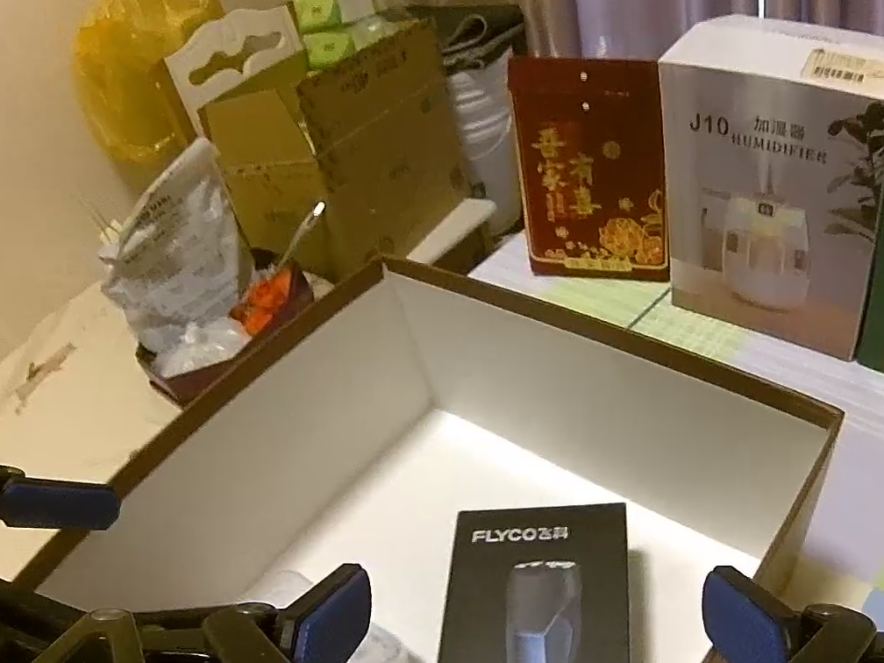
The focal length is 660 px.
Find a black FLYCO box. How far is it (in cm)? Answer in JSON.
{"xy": [536, 629], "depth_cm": 25.1}
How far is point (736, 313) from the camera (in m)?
0.413
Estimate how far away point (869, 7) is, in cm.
88.6
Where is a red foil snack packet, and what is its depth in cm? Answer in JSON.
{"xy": [584, 117], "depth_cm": 38.5}
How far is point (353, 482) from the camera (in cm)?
37.2
